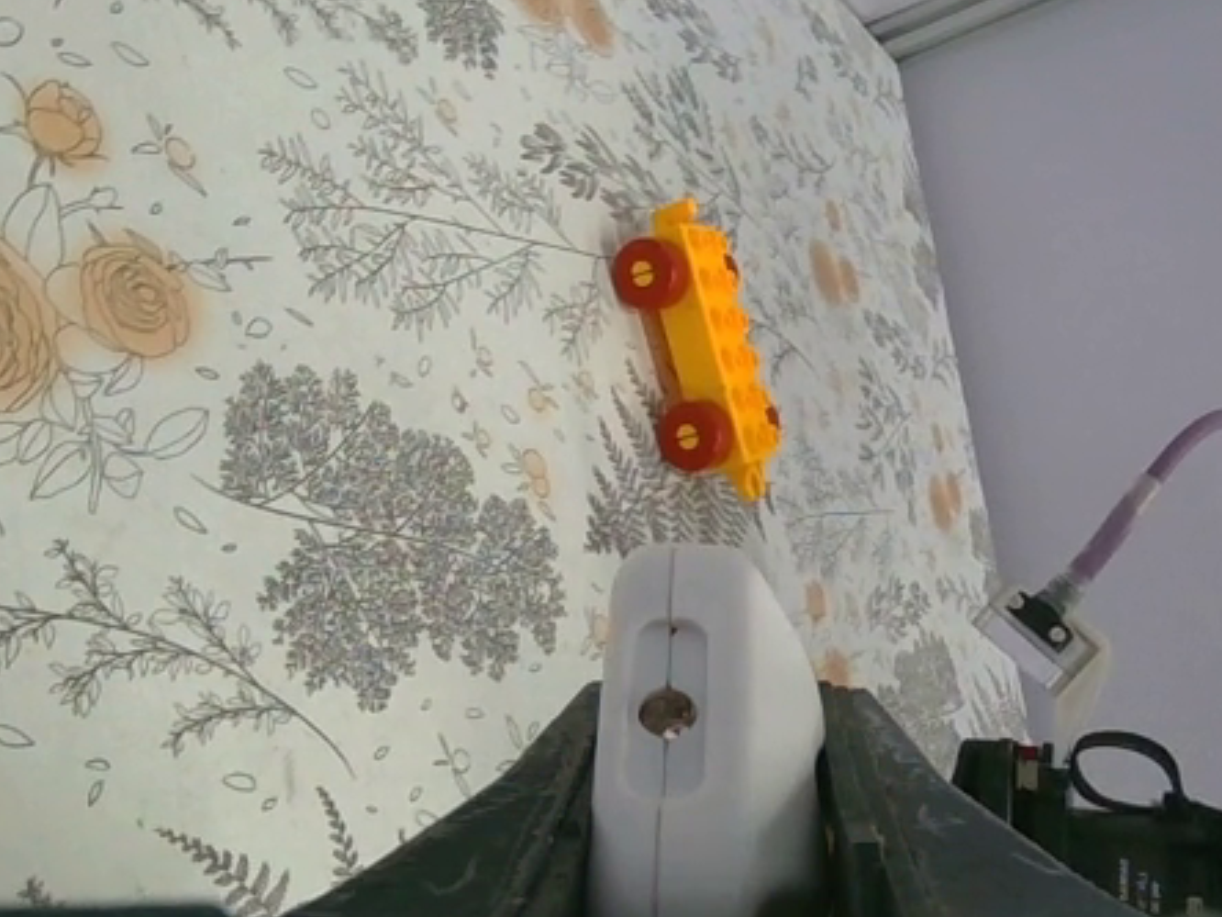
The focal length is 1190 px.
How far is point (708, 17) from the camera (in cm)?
59.8
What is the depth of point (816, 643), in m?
0.554
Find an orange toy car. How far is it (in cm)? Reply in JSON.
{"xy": [672, 268], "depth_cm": 44.8}
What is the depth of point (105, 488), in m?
0.247
